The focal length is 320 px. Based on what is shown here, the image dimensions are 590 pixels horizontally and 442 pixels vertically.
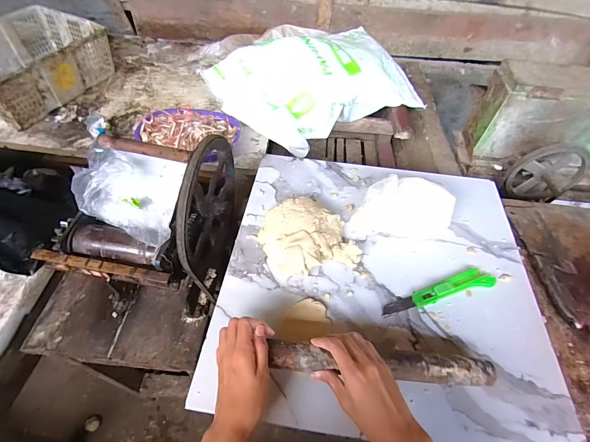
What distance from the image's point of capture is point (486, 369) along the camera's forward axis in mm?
405

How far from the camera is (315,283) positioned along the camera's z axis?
1.680 ft

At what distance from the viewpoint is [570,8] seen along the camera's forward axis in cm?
134.3

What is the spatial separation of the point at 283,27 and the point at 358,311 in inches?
53.27

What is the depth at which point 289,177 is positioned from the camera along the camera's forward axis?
66.2 cm

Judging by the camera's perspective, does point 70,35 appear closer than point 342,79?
No

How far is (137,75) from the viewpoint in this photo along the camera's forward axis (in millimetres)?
1229

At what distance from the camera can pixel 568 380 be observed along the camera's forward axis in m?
0.442

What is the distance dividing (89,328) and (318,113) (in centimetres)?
84.9

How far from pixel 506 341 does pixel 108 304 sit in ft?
2.473

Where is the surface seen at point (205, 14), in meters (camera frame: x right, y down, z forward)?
(-0.385, -0.895, 1.368)

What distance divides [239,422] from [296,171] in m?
0.468

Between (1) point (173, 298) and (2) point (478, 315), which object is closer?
(2) point (478, 315)

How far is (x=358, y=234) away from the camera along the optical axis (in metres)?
0.577

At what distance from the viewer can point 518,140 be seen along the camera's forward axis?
0.922m

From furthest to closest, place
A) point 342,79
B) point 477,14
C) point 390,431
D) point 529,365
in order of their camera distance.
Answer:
point 477,14
point 342,79
point 529,365
point 390,431

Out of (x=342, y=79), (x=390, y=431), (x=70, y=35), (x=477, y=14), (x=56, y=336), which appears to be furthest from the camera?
(x=477, y=14)

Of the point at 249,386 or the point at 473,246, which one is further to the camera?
the point at 473,246

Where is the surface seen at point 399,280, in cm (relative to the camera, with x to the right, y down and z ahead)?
(17.0, 9.6, 51.9)

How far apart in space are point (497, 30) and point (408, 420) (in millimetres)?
1675

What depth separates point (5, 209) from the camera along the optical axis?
0.682 m

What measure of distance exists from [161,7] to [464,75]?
1.389 metres

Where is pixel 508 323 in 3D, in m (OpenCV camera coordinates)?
(0.318, 0.153, 0.476)
